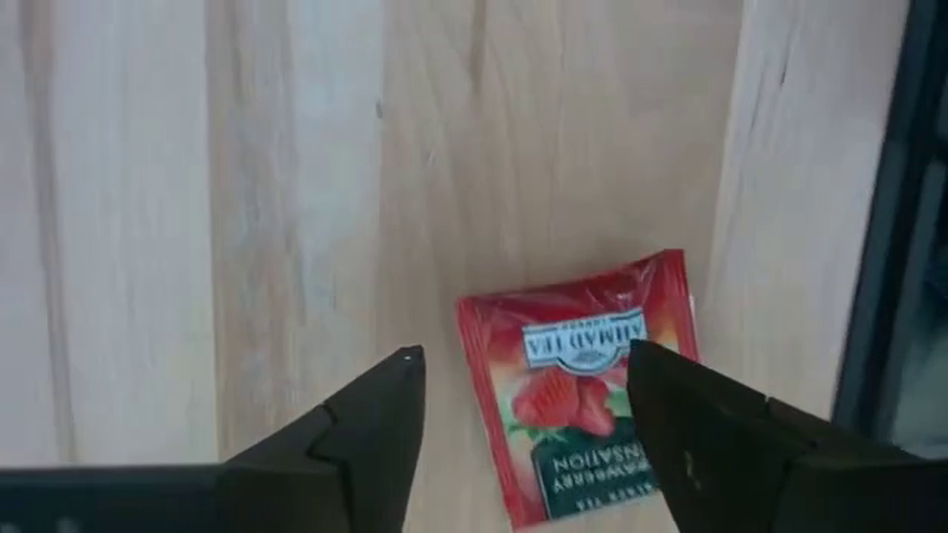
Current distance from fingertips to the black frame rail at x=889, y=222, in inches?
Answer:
4.6 in.
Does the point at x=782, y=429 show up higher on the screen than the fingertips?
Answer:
No.
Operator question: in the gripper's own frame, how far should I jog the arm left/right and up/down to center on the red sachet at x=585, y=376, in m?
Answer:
Right: 0.021 m and down: 0.021 m.
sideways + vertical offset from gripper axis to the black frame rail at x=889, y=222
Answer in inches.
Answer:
Right: 4.3 in and up: 0.9 in.
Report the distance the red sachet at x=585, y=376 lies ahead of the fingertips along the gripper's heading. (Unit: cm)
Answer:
2.4 cm.
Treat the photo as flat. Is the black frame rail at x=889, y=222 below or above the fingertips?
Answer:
Above.
